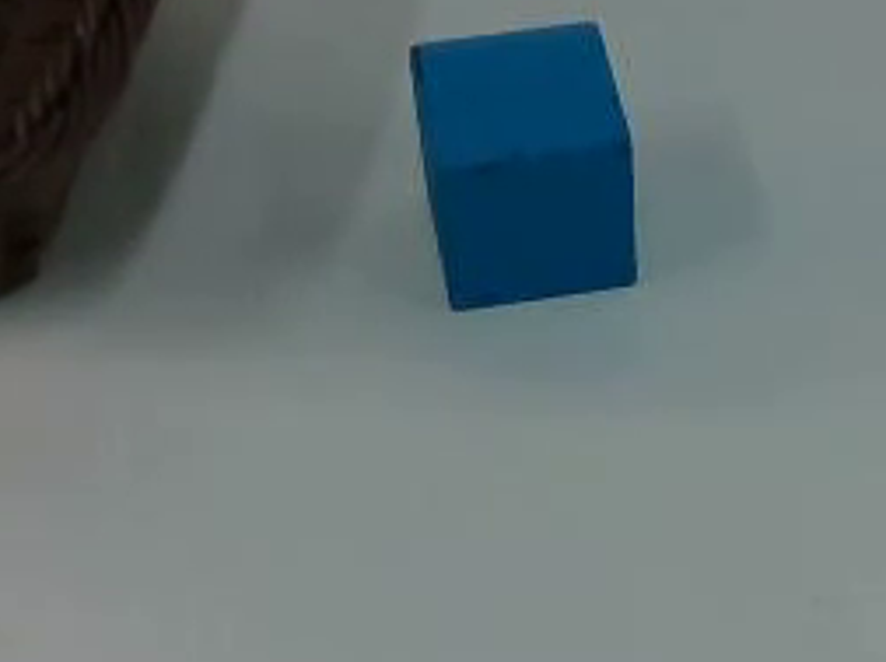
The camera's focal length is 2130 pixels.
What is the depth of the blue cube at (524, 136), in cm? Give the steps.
True span ≈ 6.6 cm
Edge pixels: (509, 31), (548, 295)
Span in the image = √((548 − 509)² + (295 − 31)²) = 267 px
Depth = focal length × true span ÷ span in the image = 2130 × 6.6 ÷ 267 = 52.7 cm
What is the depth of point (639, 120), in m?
0.60
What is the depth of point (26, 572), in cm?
49.4
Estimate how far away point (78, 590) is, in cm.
49.1
